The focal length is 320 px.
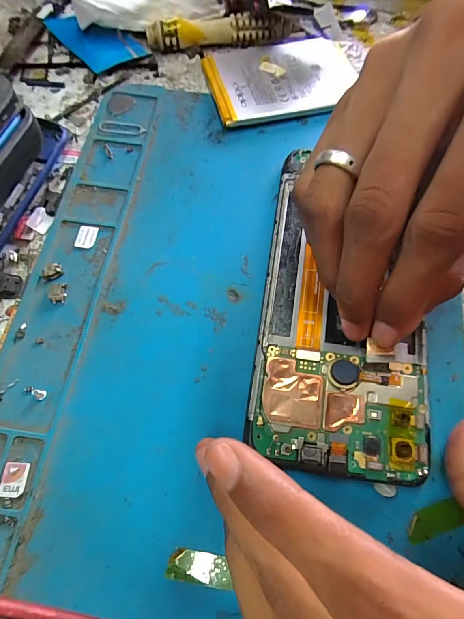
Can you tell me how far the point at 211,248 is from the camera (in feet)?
0.554

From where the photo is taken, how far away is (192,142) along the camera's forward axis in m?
0.201

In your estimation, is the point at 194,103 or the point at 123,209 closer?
the point at 123,209

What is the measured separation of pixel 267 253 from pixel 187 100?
115mm

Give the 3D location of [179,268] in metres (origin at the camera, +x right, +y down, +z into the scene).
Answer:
(-0.024, -0.016, 0.162)

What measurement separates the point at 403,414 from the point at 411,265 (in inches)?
2.26

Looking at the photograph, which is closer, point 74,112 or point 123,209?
point 123,209

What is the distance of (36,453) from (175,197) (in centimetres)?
13.5

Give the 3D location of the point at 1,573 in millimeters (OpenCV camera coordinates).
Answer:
(-80, 93, 102)

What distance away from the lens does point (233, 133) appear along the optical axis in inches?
7.95

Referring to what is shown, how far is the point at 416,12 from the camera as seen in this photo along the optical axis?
9.82 inches

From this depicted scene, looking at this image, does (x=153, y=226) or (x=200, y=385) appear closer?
(x=200, y=385)

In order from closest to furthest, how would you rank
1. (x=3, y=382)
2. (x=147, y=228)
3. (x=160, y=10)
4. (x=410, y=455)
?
1. (x=410, y=455)
2. (x=3, y=382)
3. (x=147, y=228)
4. (x=160, y=10)

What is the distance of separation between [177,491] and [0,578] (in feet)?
0.214

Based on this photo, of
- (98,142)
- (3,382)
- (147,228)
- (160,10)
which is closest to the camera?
(3,382)

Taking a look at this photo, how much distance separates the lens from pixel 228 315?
149 millimetres

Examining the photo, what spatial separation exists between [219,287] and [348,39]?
0.663 feet

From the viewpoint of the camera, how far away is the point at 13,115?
15.6 cm

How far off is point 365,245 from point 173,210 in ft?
0.350

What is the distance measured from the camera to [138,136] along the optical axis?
0.203 metres

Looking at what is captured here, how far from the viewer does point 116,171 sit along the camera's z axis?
0.192 metres

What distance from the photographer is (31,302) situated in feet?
0.507

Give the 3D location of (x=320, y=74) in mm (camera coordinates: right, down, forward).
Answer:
(55, -135, 221)
